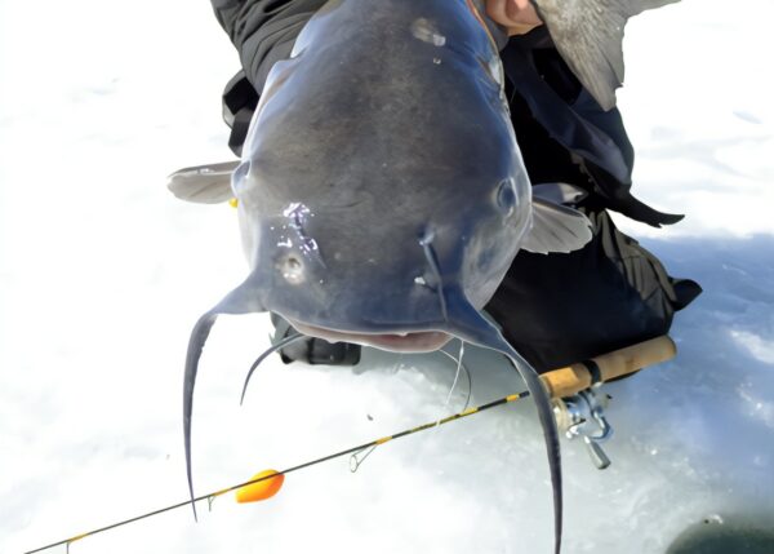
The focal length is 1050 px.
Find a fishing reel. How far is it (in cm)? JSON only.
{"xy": [586, 421], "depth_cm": 134.6}
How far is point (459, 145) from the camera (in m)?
0.93
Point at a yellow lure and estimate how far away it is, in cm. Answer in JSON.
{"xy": [261, 487], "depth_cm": 129.1}
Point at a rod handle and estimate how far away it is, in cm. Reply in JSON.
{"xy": [608, 366], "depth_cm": 136.8}
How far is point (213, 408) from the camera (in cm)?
141.6
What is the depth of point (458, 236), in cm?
91.1
